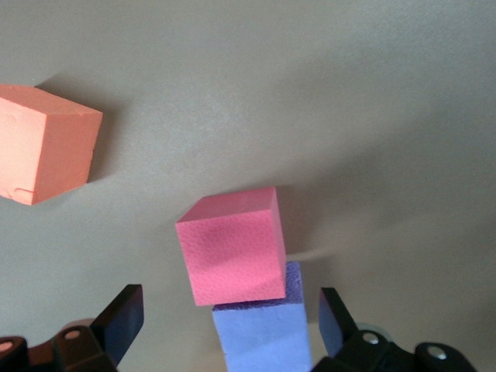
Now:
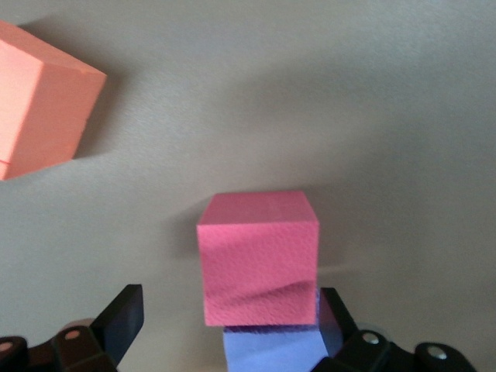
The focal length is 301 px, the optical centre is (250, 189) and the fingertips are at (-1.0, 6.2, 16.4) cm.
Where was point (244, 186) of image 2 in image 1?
[226, 188]
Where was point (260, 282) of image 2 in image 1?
[233, 265]
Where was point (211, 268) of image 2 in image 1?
[191, 257]
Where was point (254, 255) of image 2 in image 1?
[223, 243]
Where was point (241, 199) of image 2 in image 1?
[220, 199]
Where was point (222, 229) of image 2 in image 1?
[194, 224]
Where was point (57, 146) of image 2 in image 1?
[71, 174]
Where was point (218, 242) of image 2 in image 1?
[192, 236]
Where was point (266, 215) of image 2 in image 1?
[232, 209]
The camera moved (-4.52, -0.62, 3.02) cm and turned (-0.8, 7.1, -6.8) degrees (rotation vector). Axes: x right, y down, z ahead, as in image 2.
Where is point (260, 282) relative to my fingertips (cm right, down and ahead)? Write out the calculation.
Same point in image 1: (233, 265)
Lens distortion: small
With the camera's turn undone = (233, 265) rotated by (0.8, -7.1, 6.8) degrees = (187, 257)
Parallax in x = 187 - 260 = -73 px
Pixels from centre = 187 - 250 = -63 px
Depth = (focal length * move right - pixels from centre * move ahead) / parallax = (301 * (-4.52) - (-63) * 3.02) / (-73) = (-1360.52 - (-190.26)) / (-73) = -1170.26 / (-73) = 16.0 cm
Right of the camera = (x - centre x) * depth / focal length = (260 - 250) * 16.0 / 301 = 0.5 cm
Down from the camera = (y - centre y) * depth / focal length = (282 - 189) * 16.0 / 301 = 4.9 cm
From the fingertips = (right, down, depth) - fingertips = (0.5, 4.9, 16.0) - (-1.0, 6.2, 16.4) = (1.5, -1.3, -0.4) cm
Between the fingers? maybe
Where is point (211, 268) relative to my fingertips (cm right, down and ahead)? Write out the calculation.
Same point in image 1: (191, 257)
Lens distortion: small
With the camera's turn undone = (191, 257) rotated by (0.8, -7.1, 6.8) degrees = (144, 245)
Parallax in x = 144 - 211 = -67 px
Pixels from centre = 144 - 250 = -106 px
Depth = (focal length * move right - pixels from centre * move ahead) / parallax = (301 * (-4.52) - (-106) * 3.02) / (-67) = (-1360.52 - (-320.12)) / (-67) = -1040.4 / (-67) = 15.5 cm
Right of the camera = (x - centre x) * depth / focal length = (211 - 250) * 15.5 / 301 = -2.0 cm
Down from the camera = (y - centre y) * depth / focal length = (268 - 189) * 15.5 / 301 = 4.1 cm
From the fingertips = (right, down, depth) - fingertips = (-2.0, 4.1, 15.5) - (-1.0, 6.2, 16.4) = (-1.0, -2.1, -0.9) cm
Between the fingers? no
